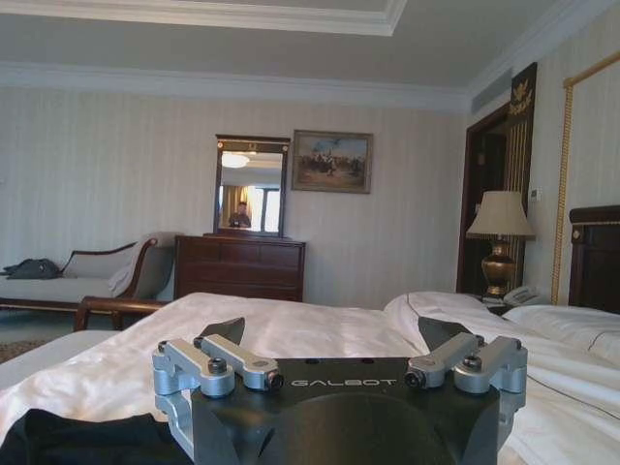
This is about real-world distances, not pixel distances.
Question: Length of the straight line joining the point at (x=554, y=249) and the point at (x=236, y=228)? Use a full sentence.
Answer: The point at (x=554, y=249) and the point at (x=236, y=228) sit about 2.59 m from each other.

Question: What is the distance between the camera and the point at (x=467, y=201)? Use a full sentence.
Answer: In this image, the depth of the point at (x=467, y=201) is roughly 3.59 m.

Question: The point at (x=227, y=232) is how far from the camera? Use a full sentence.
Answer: The point at (x=227, y=232) lies at roughly 3.68 m from the camera.

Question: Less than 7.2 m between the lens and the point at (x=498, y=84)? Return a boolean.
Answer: True

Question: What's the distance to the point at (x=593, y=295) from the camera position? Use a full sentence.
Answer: The range from the camera to the point at (x=593, y=295) is 1.90 m.

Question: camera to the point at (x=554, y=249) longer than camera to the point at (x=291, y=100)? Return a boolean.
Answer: False

